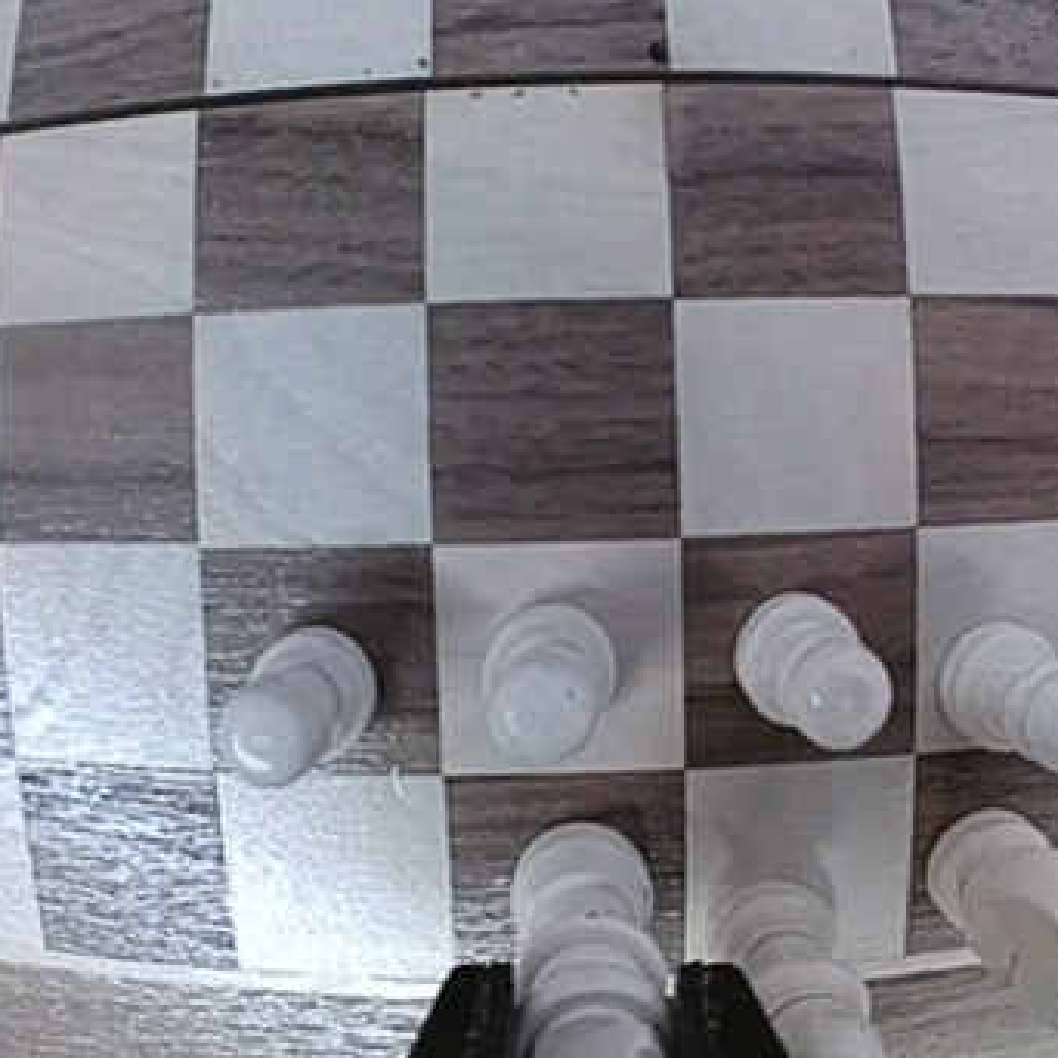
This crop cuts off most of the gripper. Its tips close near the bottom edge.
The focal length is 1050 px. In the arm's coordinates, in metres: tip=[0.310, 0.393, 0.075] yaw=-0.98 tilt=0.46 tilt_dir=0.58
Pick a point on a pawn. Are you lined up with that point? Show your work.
Pawn: at (307, 697)
Where the gripper would land: (592, 1017)
Offset right in the picture ≈ -0.030 m
Offset up in the picture ≈ 0.029 m
Picture right, in the arm's axes = (cos(yaw), sin(yaw)) = (cos(-0.98), sin(-0.98)) = (0.557, -0.830)
Picture up, in the arm's axes = (-sin(yaw), cos(yaw)) = (0.830, 0.557)
Move = offset right · picture right + offset up · picture up = -0.030 · (0.557, -0.830) + 0.029 · (0.830, 0.557) = (0.007, 0.041) m
Goal = tip + move = (0.310, 0.393) + (0.007, 0.041) = (0.317, 0.434) m
Length of the move = √(0.007² + 0.041²) = 0.042 m
Lined up (within 0.02 m)? 0.042 ≥ 0.02, so no
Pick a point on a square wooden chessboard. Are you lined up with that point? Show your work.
Square wooden chessboard: at (261, 224)
Where the gripper would land: (592, 1017)
Offset right in the picture ≈ -0.041 m
Offset up in the picture ≈ 0.086 m
Picture right, in the arm's axes = (cos(yaw), sin(yaw)) = (cos(-0.98), sin(-0.98)) = (0.557, -0.830)
Picture up, in the arm's axes = (-sin(yaw), cos(yaw)) = (0.830, 0.557)
Move = offset right · picture right + offset up · picture up = -0.041 · (0.557, -0.830) + 0.086 · (0.830, 0.557) = (0.049, 0.082) m
Goal = tip + move = (0.310, 0.393) + (0.049, 0.082) = (0.359, 0.475) m
Length of the move = √(0.049² + 0.082²) = 0.096 m
Lined up (within 0.02 m)? 0.096 ≥ 0.02, so no
